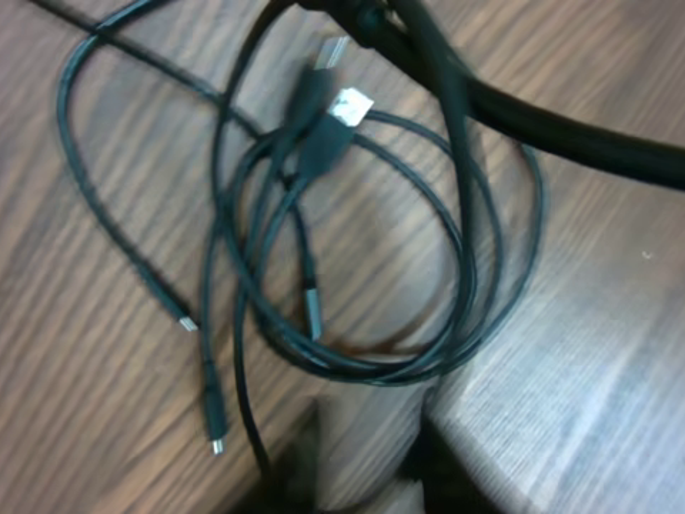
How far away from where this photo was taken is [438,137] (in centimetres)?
20.8

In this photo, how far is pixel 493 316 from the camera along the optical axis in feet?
0.713

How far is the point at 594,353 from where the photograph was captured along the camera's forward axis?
222 mm

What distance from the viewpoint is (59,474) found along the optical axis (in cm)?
21.6

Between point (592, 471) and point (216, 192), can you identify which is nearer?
point (216, 192)

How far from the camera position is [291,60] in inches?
7.97

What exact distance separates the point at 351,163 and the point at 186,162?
0.071m

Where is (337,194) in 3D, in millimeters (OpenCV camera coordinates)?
(-2, -28, 209)

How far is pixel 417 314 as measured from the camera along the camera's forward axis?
0.707 ft

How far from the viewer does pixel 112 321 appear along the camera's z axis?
0.210 m

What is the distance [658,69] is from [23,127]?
0.936 feet

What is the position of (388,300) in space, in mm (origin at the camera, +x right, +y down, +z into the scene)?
(22, 20, 214)

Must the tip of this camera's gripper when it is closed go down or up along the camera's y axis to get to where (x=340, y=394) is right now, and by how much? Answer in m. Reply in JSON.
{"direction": "down", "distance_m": 0.031}

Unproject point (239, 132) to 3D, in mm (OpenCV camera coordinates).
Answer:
(-44, -54, 204)

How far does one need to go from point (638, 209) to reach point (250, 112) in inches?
7.42

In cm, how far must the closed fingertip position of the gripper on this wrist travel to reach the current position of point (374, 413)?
13.1

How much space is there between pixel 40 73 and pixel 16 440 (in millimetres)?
158

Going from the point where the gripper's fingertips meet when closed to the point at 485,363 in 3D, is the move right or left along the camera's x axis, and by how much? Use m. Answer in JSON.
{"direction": "right", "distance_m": 0.063}

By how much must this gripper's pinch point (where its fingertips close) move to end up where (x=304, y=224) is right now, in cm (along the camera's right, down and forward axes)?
(-2.3, -4.8, 11.4)

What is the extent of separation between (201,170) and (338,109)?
0.065 metres

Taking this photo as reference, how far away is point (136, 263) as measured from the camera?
0.683 ft

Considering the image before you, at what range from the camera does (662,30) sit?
0.679 feet

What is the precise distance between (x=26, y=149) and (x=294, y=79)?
11.6cm

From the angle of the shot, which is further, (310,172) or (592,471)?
(592,471)
